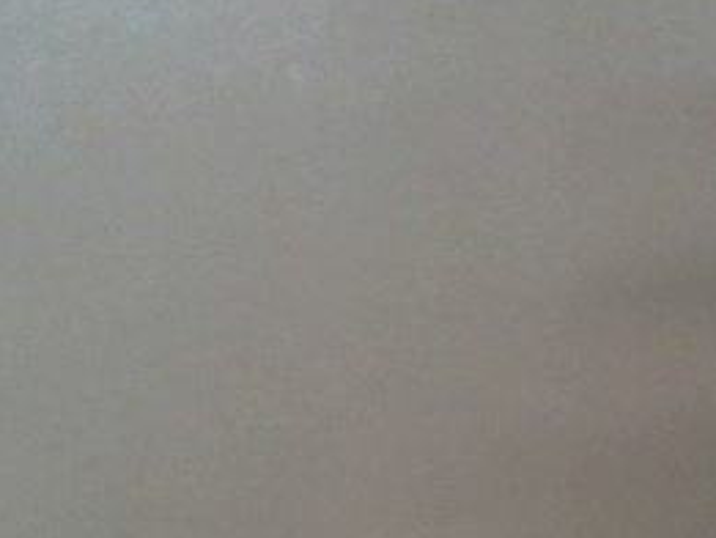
The distance between the camera and the surface at (154, 347) comes out to 64.2cm.
The image puts the surface at (437, 174) at a depth of 59.7cm.
The distance between the camera and the surface at (459, 89) comes out to 58.5cm.
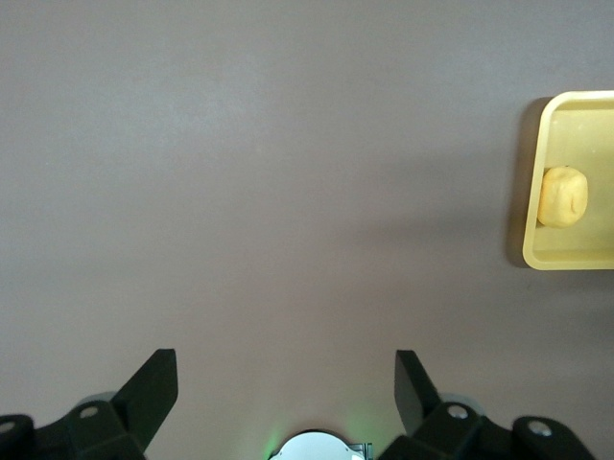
The distance between the camera and the potato at (563, 196) comes out to 52.6cm.
The image puts the surface at (307, 431) at a depth of 67.8cm.
The distance between the camera and the surface at (326, 418) comes out to 67.3cm.
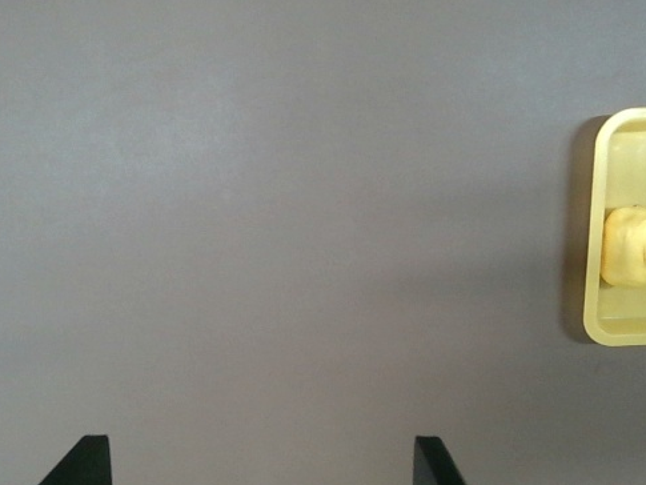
The distance between the camera and the surface at (240, 129) comes out to 58.8cm.
The image puts the surface at (454, 88) at a depth of 58.1cm.
The distance between the camera and the potato at (634, 247) comes out to 56.4cm.
